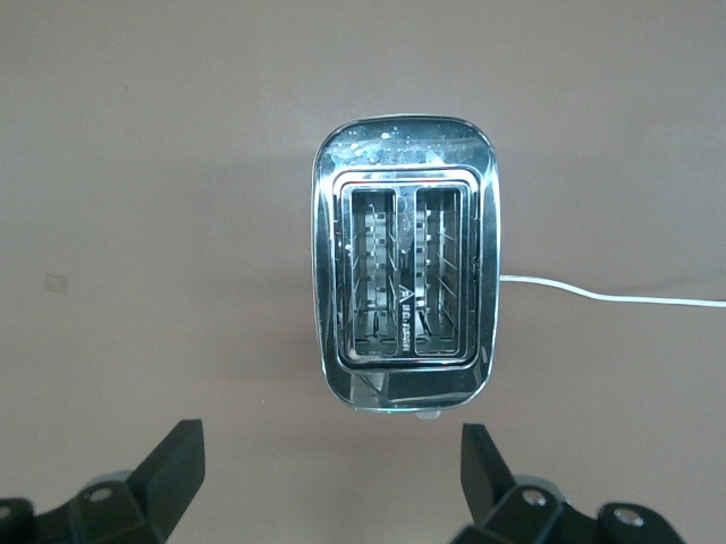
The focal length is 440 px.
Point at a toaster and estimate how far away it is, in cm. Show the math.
Pixel: (403, 278)
Endpoints: (406, 116), (406, 411)
Apparent size = 411 - 116 = 295 px
Real size ≈ 24.7 cm
Distance = focal length · real size / apparent size = 440 · 24.7 / 295 = 36.8 cm
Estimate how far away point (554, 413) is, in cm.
57.1
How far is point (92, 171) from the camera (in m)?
0.529
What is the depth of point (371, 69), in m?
0.507
